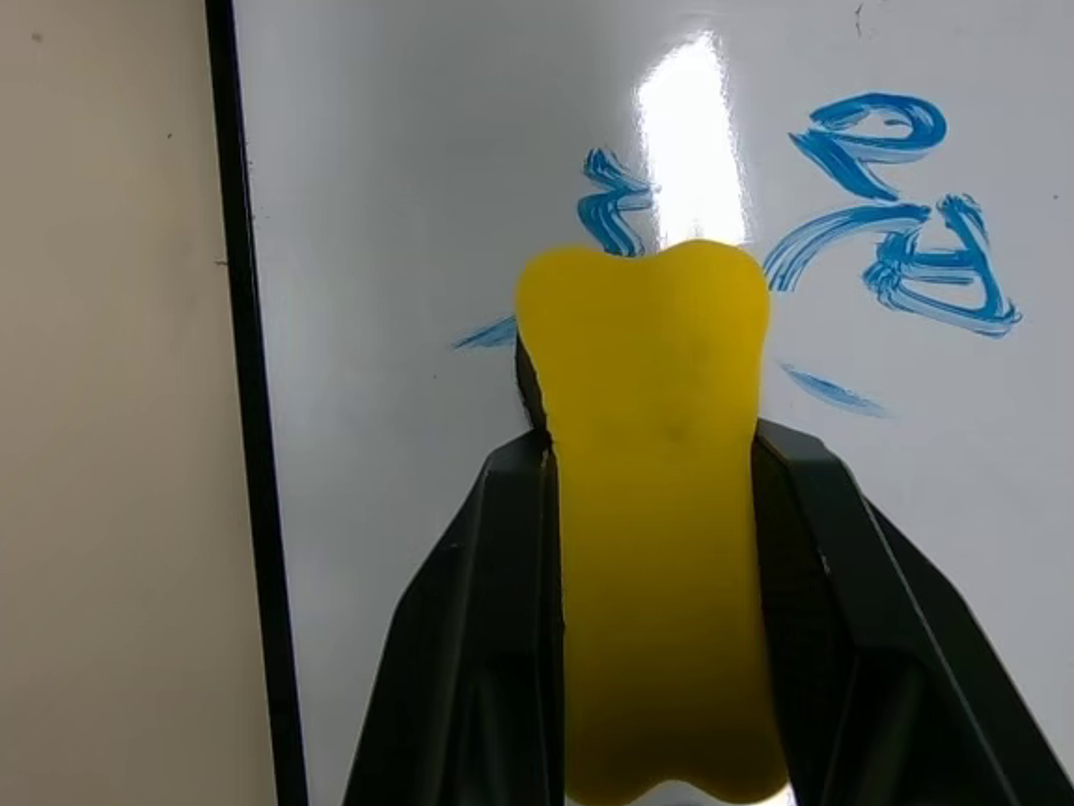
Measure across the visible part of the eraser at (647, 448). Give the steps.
Actual size ≈ 5.9 cm
Endpoints: (640, 258), (661, 782)
Size in pixels = √((661 - 640)² + (782 - 258)²) = 524 px
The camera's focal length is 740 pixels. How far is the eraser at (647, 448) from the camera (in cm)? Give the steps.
Distance = focal length × actual size / size in pixels = 740 × 5.9 / 524 = 8.3 cm
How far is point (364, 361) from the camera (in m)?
0.118
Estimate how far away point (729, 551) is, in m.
0.084
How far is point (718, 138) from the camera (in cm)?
11.6
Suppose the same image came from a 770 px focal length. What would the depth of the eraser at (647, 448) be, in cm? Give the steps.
Distance = focal length × actual size / size in pixels = 770 × 5.9 / 524 = 8.7 cm
